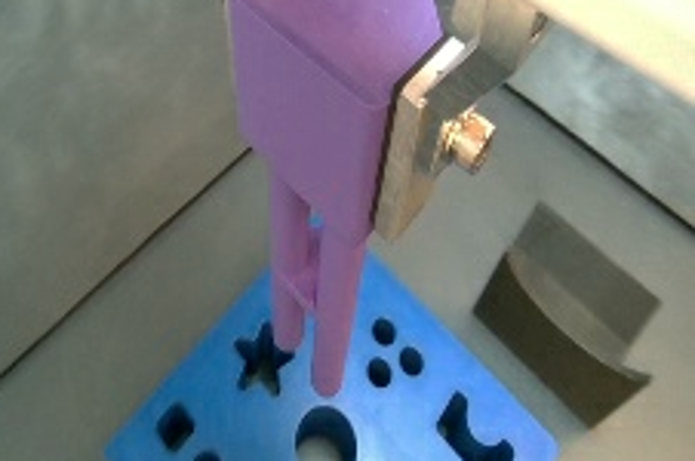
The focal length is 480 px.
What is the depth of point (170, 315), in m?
0.429
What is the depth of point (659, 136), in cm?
50.7
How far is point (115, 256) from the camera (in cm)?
43.8
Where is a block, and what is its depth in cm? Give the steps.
Pixel: (570, 308)
Opposite edges: (527, 367), (615, 265)
Span in pixels = √((615 - 527)² + (367 - 265)²) = 135 px
Actual span ≈ 12.0 cm
Distance from the camera = focal length · actual span / span in pixels = 480 · 12.0 / 135 = 42.7 cm
